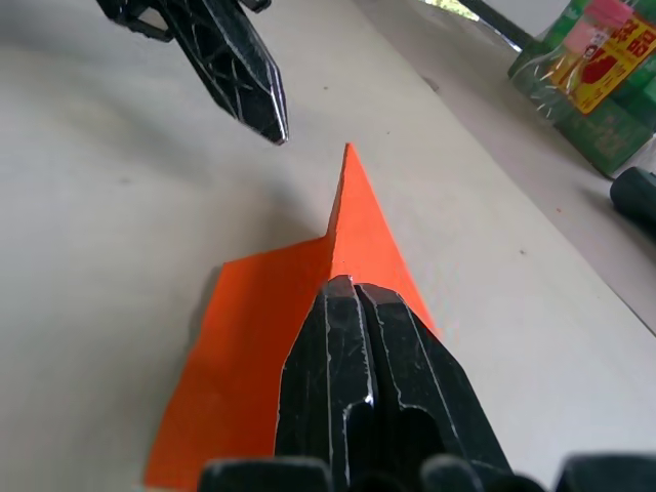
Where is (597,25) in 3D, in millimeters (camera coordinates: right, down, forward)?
(301, -243, 435)

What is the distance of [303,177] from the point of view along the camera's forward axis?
0.213m

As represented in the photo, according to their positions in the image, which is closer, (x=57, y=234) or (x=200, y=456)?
(x=200, y=456)

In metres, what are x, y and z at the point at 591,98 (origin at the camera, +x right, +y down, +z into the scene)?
(0.300, -0.164, 0.443)

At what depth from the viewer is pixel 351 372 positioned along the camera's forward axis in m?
0.061

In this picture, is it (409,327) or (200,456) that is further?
(200,456)

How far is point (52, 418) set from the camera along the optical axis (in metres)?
0.100

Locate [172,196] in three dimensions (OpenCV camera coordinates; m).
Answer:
(-0.063, -0.020, 0.164)

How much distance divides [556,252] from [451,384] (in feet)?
0.837

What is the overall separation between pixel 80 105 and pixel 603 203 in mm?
433

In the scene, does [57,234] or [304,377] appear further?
[57,234]

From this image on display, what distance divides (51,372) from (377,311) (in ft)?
0.304

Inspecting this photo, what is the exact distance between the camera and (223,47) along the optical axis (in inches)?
5.82

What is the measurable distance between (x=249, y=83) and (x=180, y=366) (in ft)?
0.344

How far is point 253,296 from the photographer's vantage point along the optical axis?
0.469ft

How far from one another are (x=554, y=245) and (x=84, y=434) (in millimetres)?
290

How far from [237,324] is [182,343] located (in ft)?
0.059

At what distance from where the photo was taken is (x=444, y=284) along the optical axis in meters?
0.200

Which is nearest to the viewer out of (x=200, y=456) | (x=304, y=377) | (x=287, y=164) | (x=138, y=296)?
(x=304, y=377)

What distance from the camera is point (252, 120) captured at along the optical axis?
15.8 centimetres

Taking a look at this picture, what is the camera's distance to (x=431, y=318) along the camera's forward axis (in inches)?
7.04

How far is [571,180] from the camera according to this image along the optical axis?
38.8cm

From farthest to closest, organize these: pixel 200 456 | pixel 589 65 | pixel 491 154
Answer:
pixel 589 65
pixel 491 154
pixel 200 456
